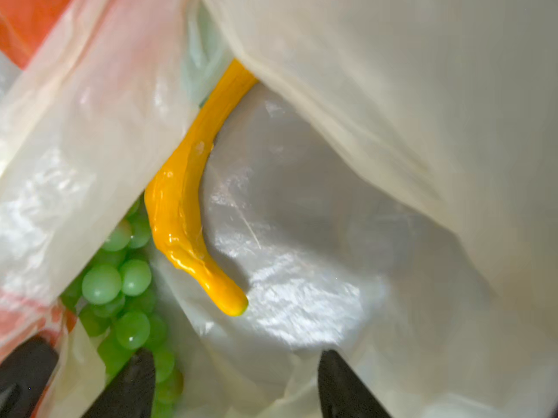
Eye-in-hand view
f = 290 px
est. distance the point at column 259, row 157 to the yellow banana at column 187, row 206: 49mm
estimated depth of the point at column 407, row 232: 161mm
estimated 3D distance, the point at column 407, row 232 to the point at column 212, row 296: 108mm
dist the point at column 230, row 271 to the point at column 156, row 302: 52mm
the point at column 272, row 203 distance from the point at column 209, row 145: 48mm
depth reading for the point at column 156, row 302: 176mm
